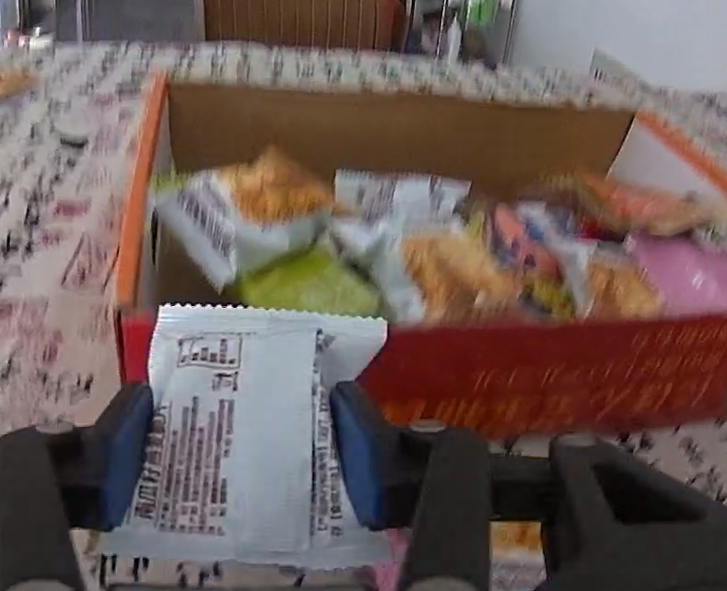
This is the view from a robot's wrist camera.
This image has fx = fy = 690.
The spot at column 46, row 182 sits 401 millimeters from the camera.
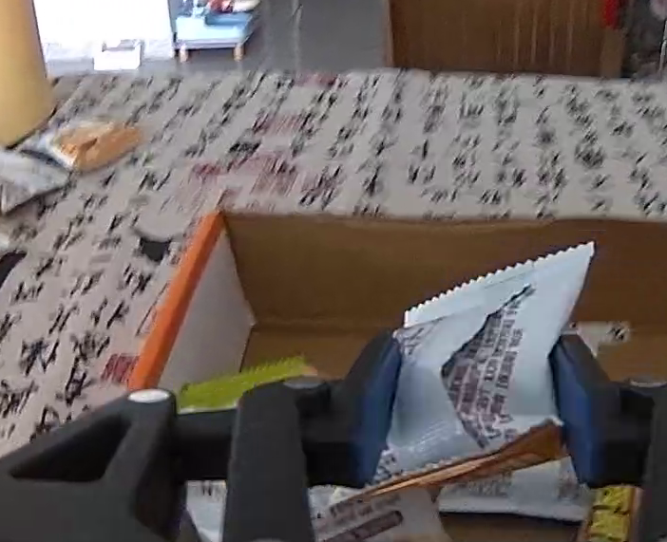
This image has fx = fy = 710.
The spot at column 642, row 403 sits 95 millimeters from the camera.
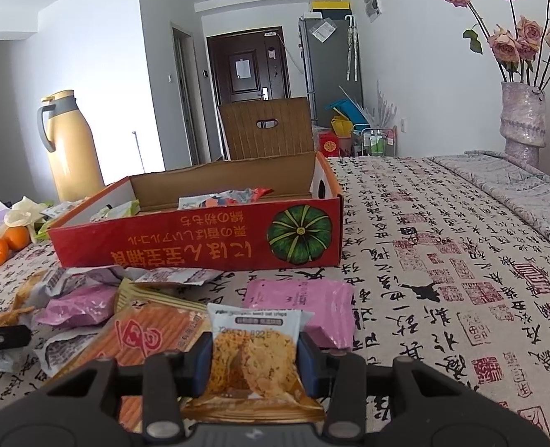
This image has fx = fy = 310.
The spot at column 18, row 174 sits 2892 millimeters from the camera.
